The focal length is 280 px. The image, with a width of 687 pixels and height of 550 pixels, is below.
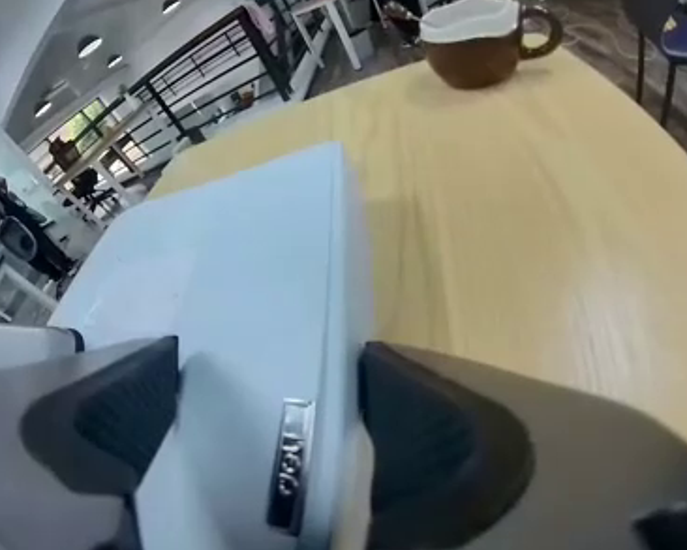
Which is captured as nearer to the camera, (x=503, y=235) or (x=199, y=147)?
(x=503, y=235)

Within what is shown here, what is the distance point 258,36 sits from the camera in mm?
1725

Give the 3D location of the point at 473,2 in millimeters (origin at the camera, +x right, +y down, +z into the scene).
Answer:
(153, -258, 203)

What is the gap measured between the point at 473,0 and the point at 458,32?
0.273ft

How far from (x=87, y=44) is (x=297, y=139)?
5.777 metres

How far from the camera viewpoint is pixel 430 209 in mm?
193

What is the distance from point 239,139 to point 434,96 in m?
0.293

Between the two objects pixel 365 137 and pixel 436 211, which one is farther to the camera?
pixel 365 137

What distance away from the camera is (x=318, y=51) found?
107.55 inches

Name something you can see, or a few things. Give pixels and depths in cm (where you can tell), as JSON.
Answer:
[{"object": "cup", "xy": [475, 42], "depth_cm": 18.4}, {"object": "small metal tag", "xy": [288, 466]}, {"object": "folder", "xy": [233, 267]}]

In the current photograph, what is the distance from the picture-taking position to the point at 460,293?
0.527 feet

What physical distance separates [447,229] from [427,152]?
7.9cm

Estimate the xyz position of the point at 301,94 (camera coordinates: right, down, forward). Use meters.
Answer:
(-0.323, -1.609, 2.191)

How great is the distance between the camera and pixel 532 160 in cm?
18.0

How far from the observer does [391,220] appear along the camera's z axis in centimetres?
20.1

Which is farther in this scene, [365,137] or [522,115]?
[365,137]

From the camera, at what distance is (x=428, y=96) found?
0.840ft

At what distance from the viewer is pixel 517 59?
0.203m
